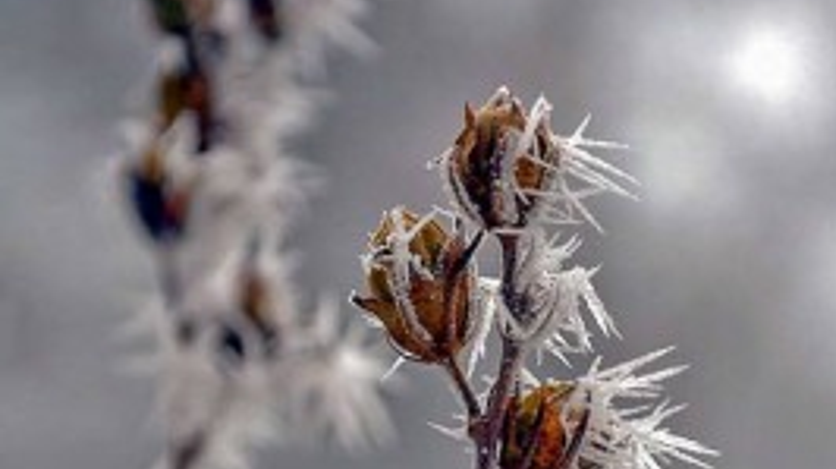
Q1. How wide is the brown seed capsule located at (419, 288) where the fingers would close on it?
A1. 17 millimeters.

